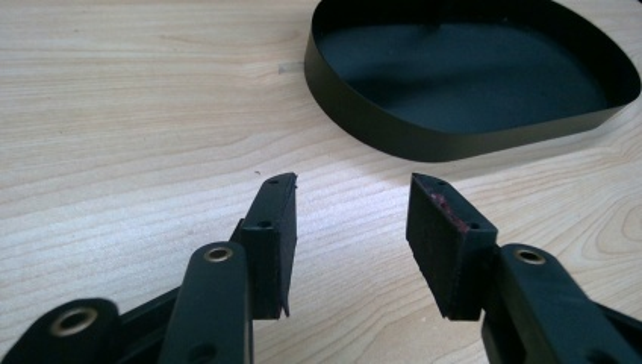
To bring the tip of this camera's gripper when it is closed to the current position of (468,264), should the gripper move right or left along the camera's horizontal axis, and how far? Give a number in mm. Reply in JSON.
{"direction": "right", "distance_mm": 23}

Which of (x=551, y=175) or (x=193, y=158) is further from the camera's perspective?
(x=551, y=175)

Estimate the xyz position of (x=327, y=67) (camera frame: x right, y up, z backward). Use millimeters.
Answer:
(4, 67, -192)

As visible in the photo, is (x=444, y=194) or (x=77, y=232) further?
(x=77, y=232)

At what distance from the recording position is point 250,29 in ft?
0.80

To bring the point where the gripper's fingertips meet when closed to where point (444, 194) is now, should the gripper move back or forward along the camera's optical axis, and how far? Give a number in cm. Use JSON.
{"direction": "back", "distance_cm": 2.6}

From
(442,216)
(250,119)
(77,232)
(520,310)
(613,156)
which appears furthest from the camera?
(613,156)

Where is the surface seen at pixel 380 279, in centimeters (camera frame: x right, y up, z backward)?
(2.9, -4.8, -16.2)

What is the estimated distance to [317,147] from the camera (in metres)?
0.20

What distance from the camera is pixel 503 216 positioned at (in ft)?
0.66

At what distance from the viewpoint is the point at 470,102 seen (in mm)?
250

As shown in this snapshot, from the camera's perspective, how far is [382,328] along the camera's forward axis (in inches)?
5.87

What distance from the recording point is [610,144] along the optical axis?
0.878 ft

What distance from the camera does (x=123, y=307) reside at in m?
0.13

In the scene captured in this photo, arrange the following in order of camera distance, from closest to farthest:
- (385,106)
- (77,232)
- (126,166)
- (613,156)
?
(77,232) < (126,166) < (385,106) < (613,156)

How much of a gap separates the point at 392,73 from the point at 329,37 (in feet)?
0.19

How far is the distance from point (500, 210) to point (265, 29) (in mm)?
207

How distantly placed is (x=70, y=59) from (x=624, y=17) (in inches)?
24.13

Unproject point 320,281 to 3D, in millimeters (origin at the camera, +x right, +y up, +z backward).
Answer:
(-1, -47, -155)

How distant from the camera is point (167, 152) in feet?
0.57

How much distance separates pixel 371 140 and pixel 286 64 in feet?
0.28

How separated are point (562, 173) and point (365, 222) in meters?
0.16

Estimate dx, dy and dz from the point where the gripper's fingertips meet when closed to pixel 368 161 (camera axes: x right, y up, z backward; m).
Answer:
(0.019, 0.020, -0.087)

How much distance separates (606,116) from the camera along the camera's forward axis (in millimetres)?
251

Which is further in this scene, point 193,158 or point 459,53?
point 459,53

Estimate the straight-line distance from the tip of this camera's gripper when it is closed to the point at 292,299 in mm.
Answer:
61

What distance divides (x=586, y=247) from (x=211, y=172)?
229 millimetres
